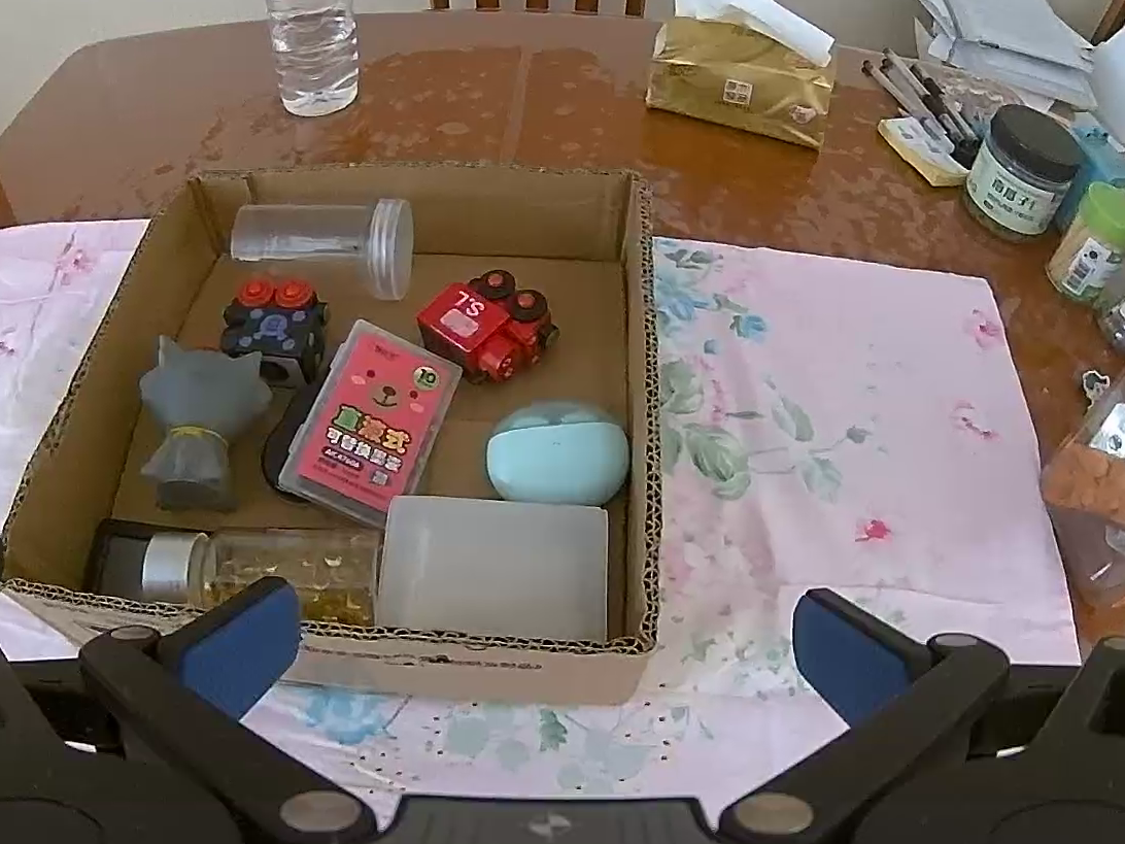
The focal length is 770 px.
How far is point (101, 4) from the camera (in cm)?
114.9
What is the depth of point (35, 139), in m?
0.52
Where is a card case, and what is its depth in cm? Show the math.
Location: (375, 423)
Opposite edges: (314, 401), (431, 453)
Apparent span = √((431 - 314)² + (453 - 401)²) = 128 px
Real span ≈ 5.5 cm
Distance = focal length · real span / apparent span = 770 · 5.5 / 128 = 33.1 cm
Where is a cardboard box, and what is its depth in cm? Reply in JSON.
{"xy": [643, 428], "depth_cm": 28.3}
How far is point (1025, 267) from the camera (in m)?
0.45
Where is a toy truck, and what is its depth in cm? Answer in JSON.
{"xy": [488, 325], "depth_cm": 34.8}
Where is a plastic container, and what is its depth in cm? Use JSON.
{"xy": [496, 567], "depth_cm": 26.8}
